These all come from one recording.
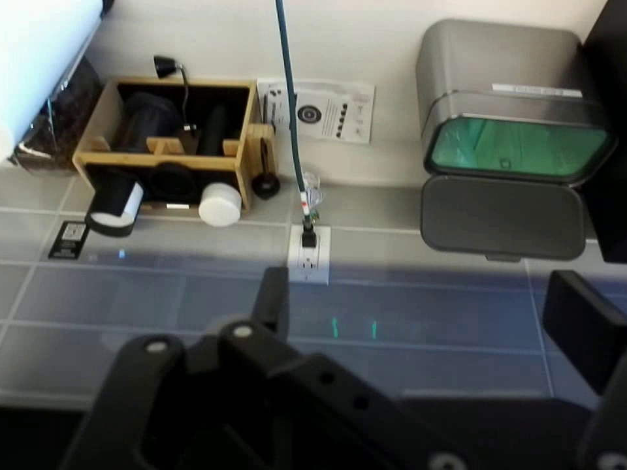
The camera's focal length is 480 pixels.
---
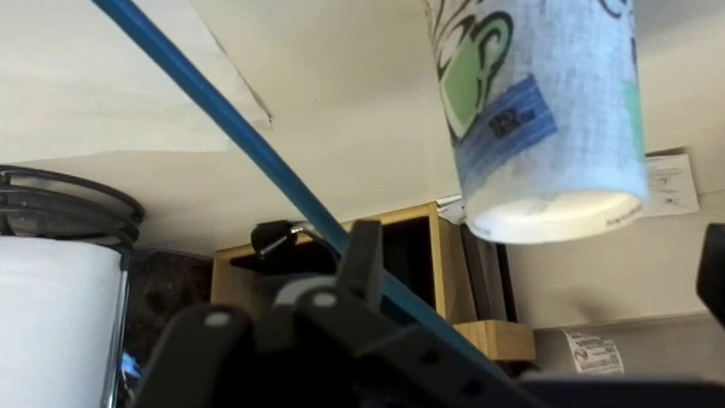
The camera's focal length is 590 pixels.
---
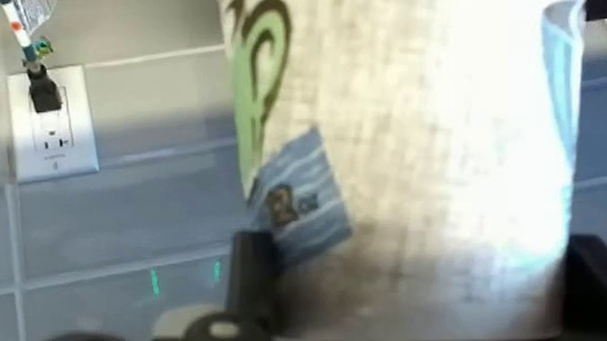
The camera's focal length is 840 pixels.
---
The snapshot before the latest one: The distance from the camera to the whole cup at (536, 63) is 195 millimetres.
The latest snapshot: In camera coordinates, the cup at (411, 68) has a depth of 145 millimetres.
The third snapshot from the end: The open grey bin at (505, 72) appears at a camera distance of 642 millimetres.
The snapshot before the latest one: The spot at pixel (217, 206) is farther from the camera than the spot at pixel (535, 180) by 316 millimetres.
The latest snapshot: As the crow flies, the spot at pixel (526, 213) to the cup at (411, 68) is 33 millimetres.
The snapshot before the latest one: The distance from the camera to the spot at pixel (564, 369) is 534 millimetres.
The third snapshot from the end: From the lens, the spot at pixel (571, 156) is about 642 millimetres away.
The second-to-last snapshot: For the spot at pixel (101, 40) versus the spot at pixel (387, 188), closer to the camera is the spot at pixel (101, 40).
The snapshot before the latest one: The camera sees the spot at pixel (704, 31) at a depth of 286 millimetres.
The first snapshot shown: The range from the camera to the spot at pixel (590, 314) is 130 millimetres.
